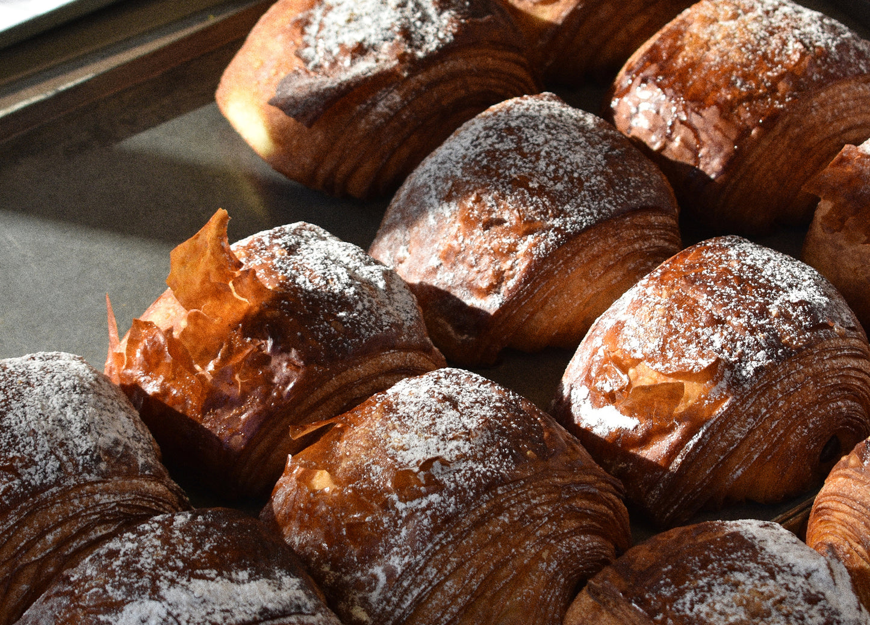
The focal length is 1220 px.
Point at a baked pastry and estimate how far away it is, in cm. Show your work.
Pixel: (263, 349)
Edge pixels: (138, 406), (404, 283)
Span in pixels = sqrt((404 - 138)**2 + (406 - 283)**2) = 293 px
Actual span ~ 8.8 cm
Distance = focal length * actual span / span in pixels = 1220 * 8.8 / 293 = 36.6 cm
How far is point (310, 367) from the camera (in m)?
0.360
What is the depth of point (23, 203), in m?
0.488
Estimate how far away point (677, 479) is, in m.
0.355
